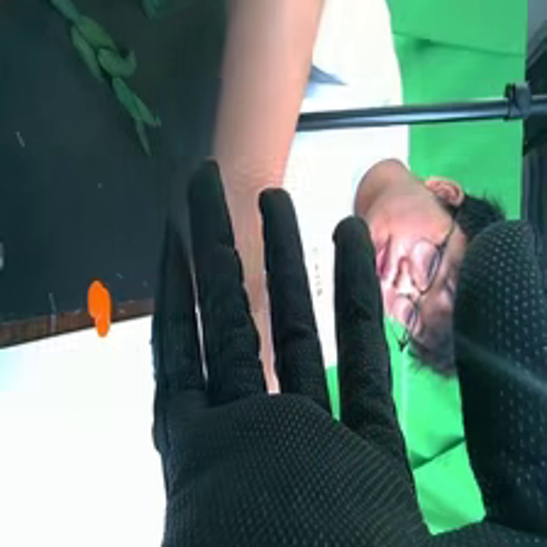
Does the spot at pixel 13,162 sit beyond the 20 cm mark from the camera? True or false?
false
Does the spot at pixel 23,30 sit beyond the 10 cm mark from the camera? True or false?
true
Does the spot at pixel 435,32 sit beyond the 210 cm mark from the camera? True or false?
false
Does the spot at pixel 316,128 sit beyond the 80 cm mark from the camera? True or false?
false
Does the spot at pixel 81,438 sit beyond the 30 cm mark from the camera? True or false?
false
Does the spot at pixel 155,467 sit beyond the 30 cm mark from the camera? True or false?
false
